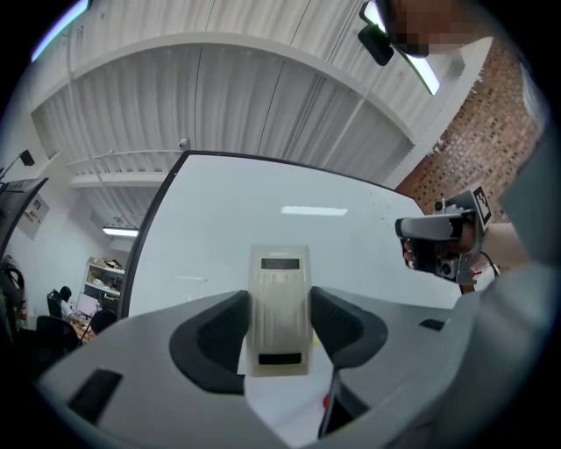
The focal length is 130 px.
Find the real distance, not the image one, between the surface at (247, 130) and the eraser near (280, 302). 164.0 centimeters
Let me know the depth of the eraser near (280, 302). 9.3 centimeters
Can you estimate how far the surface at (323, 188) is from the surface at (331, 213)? 9.5 centimeters
